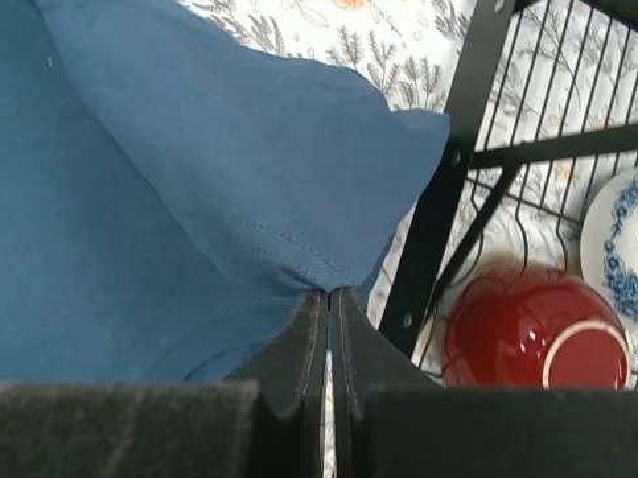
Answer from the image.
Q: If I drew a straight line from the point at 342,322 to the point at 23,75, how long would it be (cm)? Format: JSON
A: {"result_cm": 27.5}
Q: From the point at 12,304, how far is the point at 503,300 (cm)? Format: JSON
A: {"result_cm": 28.8}
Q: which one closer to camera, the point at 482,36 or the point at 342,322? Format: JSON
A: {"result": "point at 342,322"}
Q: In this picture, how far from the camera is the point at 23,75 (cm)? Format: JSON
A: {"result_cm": 29.4}
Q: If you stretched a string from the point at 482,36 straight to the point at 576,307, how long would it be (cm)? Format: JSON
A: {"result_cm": 17.2}
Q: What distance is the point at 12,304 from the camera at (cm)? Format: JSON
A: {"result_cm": 29.9}
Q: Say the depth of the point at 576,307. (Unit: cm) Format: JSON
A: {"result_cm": 29.9}
